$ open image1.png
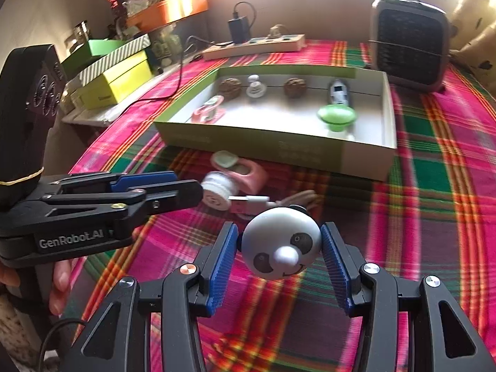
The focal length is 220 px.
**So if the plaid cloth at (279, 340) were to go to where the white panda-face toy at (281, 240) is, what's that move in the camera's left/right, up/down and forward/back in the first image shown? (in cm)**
0.1 cm to the right / 5.9 cm up / 1.2 cm forward.

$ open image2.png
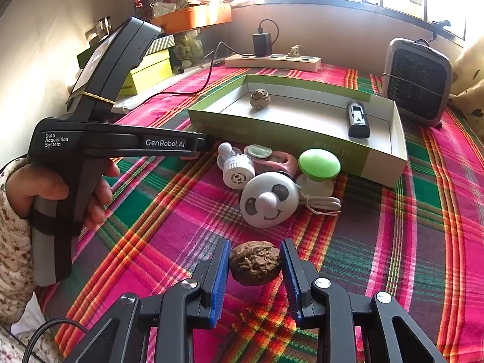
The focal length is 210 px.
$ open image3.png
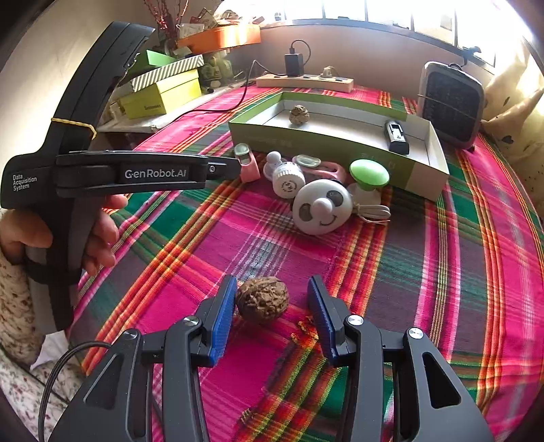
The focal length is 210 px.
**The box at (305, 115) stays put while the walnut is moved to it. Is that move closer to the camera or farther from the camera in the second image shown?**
Farther.

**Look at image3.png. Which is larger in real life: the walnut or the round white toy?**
The round white toy.

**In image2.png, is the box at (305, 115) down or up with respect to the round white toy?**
Up.

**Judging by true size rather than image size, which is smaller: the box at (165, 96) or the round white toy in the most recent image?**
The round white toy.

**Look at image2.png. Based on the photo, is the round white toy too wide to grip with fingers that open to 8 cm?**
No.

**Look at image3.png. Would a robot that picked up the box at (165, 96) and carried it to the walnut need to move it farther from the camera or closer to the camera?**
Closer.

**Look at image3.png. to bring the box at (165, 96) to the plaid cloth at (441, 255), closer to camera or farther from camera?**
Closer.

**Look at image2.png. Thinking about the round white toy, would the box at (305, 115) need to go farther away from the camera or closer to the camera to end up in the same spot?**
Closer.

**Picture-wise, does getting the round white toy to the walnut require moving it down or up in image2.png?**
Down.

